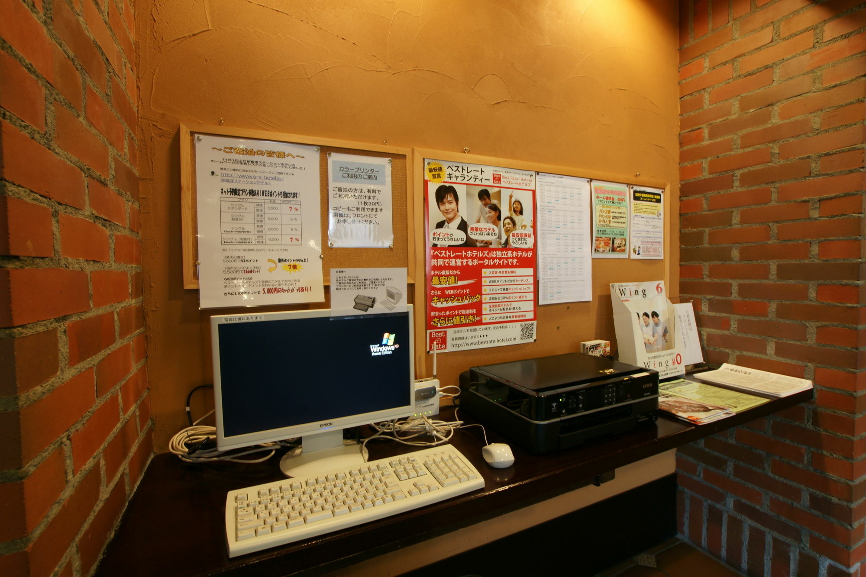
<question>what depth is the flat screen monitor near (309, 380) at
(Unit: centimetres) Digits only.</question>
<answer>89.6</answer>
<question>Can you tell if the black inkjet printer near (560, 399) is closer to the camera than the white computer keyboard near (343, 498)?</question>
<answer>No</answer>
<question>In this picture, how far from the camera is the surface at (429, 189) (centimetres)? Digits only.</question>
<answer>117.5</answer>
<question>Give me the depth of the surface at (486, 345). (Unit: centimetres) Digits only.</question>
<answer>125.5</answer>
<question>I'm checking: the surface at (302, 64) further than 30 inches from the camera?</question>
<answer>Yes</answer>
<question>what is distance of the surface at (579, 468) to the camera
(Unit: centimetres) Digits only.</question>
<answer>90.5</answer>
